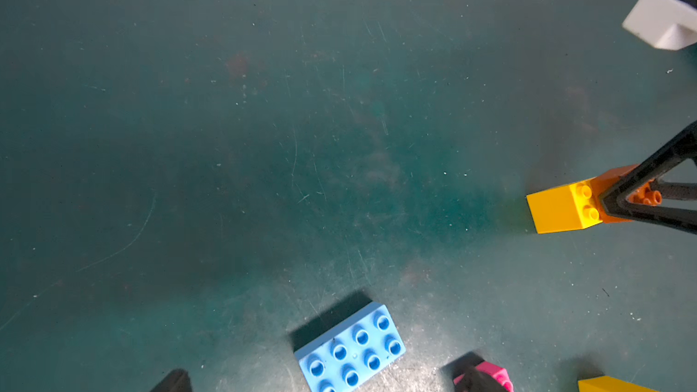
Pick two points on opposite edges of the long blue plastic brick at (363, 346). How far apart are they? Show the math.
Real span ≈ 6.1 cm
Endpoints: (307, 383), (394, 326)
Span in pixels = √((394 − 307)² + (383 − 326)²) = 104 px
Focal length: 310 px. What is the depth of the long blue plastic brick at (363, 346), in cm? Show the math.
Depth = focal length × real span ÷ span in pixels = 310 × 6.1 ÷ 104 = 18.2 cm
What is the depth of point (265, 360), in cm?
19.1
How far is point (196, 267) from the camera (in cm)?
18.9
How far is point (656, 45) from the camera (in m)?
0.159
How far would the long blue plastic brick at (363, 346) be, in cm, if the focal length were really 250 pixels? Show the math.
Depth = focal length × real span ÷ span in pixels = 250 × 6.1 ÷ 104 = 14.7 cm
